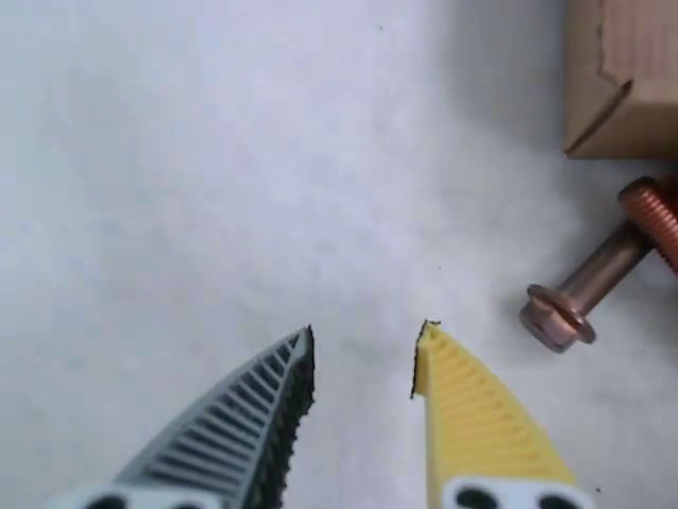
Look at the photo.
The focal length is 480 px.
Question: In the actual world, point (495, 350) is how far from point (395, 334) (cm)? Roughly is fine.
Answer: 3

Question: need distance point (408, 63) to point (380, 226)
(Unit: cm) Roughly is fine.
Answer: 5

Question: Work out how far point (380, 226) is from the camera's viewpoint. (Unit: cm) Roughly is fine.
Answer: 14

Question: Which sits in front relative to the camera, point (495, 350) or point (462, 360)?
Answer: point (462, 360)

Question: What depth does the camera see point (408, 63) at (cm)? Roughly is fine.
Answer: 14

Question: What distance separates point (17, 146) from point (462, 360) (cm)? Roughly is fine.
Answer: 14

